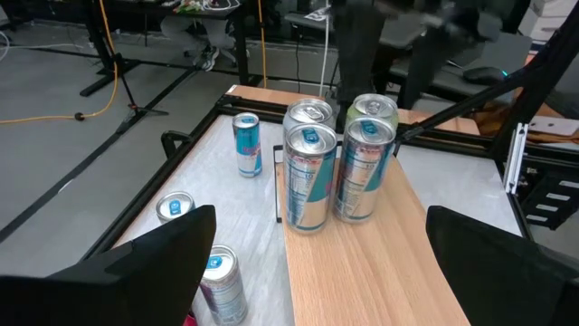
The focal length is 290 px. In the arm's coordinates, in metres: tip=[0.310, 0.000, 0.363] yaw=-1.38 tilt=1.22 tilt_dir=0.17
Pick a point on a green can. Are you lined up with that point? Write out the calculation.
Green can: at (374, 105)
Going straight down, the gripper lands: below the image
Gap right in the image ≈ 0.089 m
Gap up in the image ≈ 0.234 m
Image right, in the arm's axes = (cos(yaw), sin(yaw)) = (cos(-1.38), sin(-1.38)) = (0.190, -0.982)
Image up, in the arm's axes = (-sin(yaw), cos(yaw)) = (0.982, 0.190)
Move = gap right × image right + gap up × image up = 0.089 × (0.190, -0.982) + 0.234 × (0.982, 0.190) = (0.247, -0.043) m
Target = tip + move = (0.310, 0.000) + (0.247, -0.043) = (0.557, -0.043) m
Distance to move = √(0.247² + (-0.043)²) = 0.251 m
Lined up (within 0.02 m)? 0.251 ≥ 0.02, so no
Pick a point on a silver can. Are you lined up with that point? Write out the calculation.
Silver can: at (175, 204)
Going straight down, the gripper lands: below the image
Gap right in the image ≈ -0.168 m
Gap up in the image ≈ 0.213 m
Image right, in the arm's axes = (cos(yaw), sin(yaw)) = (cos(-1.38), sin(-1.38)) = (0.190, -0.982)
Image up, in the arm's axes = (-sin(yaw), cos(yaw)) = (0.982, 0.190)
Move = gap right × image right + gap up × image up = -0.168 × (0.190, -0.982) + 0.213 × (0.982, 0.190) = (0.177, 0.205) m
Target = tip + move = (0.310, 0.000) + (0.177, 0.205) = (0.487, 0.205) m
Distance to move = √(0.177² + 0.205²) = 0.271 m
Lined up (within 0.02 m)? 0.271 ≥ 0.02, so no
